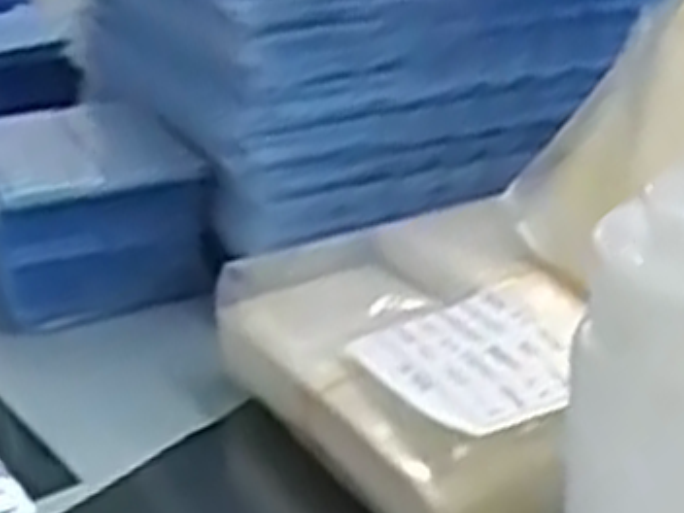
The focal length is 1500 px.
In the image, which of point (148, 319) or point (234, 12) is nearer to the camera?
point (234, 12)

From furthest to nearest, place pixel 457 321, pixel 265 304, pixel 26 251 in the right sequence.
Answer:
pixel 26 251 → pixel 265 304 → pixel 457 321

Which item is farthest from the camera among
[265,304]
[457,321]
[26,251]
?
[26,251]

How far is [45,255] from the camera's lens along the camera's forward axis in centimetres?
72.6

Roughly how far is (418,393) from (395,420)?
1.4cm

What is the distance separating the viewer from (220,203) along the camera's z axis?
0.723 m

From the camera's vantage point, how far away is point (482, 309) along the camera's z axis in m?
0.598

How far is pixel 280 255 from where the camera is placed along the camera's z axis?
67.8 centimetres

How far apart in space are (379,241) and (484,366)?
150 millimetres

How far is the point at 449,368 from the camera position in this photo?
56.0 cm

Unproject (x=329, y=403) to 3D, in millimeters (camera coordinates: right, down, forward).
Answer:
(-5, 56, 575)

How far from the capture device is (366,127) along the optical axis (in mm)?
702

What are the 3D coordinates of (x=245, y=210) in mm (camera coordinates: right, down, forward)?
(-45, -21, 703)

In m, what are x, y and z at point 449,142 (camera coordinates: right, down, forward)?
(0.052, -0.055, 0.724)

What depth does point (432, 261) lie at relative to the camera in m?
0.688

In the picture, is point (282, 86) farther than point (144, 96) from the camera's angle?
No

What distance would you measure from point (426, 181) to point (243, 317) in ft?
0.428

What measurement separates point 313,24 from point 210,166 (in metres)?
0.091

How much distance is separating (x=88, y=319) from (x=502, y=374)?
0.272 metres

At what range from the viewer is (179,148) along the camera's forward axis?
0.734m

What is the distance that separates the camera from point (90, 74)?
89.1cm

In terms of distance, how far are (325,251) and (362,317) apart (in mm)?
86
